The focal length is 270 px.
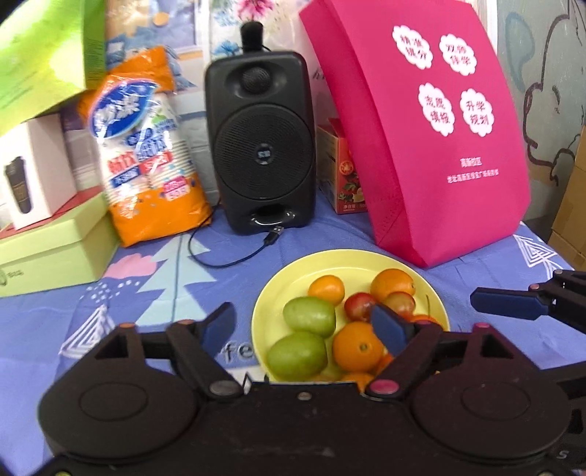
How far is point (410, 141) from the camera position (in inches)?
10.47

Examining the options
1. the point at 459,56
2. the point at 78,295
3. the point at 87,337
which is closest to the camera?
the point at 87,337

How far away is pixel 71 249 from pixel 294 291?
28.8cm

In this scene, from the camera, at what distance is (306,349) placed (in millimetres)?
199

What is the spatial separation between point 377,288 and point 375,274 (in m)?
0.05

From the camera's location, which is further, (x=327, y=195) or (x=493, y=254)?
(x=327, y=195)

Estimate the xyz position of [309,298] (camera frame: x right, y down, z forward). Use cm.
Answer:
(0.6, 4.9, 23.4)

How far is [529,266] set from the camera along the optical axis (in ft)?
0.95

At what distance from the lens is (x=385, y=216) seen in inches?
11.67

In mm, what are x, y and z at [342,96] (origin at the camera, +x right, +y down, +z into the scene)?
(49, -178, 299)

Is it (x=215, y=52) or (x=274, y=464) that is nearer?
(x=274, y=464)

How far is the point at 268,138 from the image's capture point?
299 millimetres

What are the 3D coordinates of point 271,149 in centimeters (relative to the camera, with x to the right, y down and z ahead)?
(-3.6, -10.7, 30.7)

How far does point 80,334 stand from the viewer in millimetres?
220

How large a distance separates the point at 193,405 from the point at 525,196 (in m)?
0.50

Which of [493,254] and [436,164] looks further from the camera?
[493,254]

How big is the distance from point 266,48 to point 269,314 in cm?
35.0

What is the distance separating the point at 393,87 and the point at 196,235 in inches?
12.64

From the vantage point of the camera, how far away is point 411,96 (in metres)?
0.27

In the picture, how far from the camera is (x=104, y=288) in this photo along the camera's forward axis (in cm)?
27.7

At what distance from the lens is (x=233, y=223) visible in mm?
355

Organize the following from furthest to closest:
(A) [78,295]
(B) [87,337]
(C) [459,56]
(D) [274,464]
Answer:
(C) [459,56]
(A) [78,295]
(B) [87,337]
(D) [274,464]

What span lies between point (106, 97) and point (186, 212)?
0.21m
